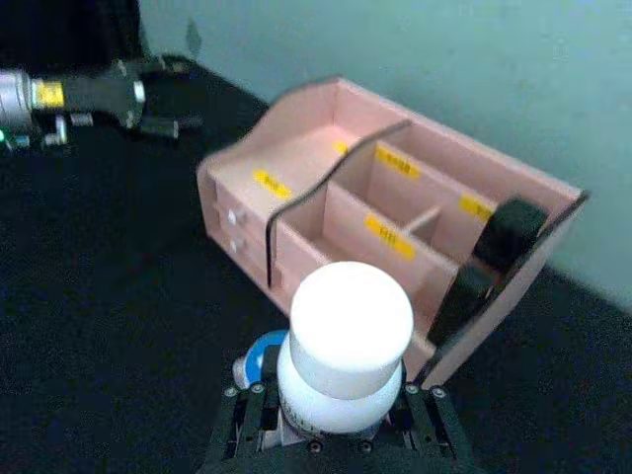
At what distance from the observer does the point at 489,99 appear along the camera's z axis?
0.412m

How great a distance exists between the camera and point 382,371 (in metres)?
0.100

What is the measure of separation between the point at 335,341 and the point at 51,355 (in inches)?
12.55

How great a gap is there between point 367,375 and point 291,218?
0.795 ft

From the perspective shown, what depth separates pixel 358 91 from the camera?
0.419m

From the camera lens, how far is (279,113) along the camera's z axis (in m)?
0.405

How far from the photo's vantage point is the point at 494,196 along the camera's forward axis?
1.133 feet

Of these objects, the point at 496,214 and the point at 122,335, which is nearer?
the point at 496,214

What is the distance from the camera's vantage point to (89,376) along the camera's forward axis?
1.004 ft

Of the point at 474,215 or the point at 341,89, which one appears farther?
the point at 341,89

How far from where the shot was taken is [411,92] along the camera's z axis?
478mm

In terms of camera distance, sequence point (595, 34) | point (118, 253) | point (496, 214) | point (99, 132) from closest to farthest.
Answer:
point (496, 214)
point (595, 34)
point (118, 253)
point (99, 132)

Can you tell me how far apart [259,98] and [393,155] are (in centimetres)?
44.0

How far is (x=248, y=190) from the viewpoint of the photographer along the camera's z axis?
0.364m

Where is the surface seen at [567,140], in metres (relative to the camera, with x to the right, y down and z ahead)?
(0.247, -0.094, 0.374)

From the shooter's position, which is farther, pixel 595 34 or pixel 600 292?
pixel 600 292

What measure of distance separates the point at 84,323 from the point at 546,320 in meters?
0.430

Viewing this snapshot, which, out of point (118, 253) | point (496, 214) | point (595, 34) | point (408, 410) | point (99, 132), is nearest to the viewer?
point (408, 410)

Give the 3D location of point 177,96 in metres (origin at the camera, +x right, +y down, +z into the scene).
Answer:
(-0.243, -0.252, 0.690)

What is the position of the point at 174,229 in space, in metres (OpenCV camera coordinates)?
(-0.155, -0.009, 0.434)

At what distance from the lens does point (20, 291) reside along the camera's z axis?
35.9cm

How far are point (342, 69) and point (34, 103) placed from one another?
36.9 cm

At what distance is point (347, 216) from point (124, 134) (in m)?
0.233
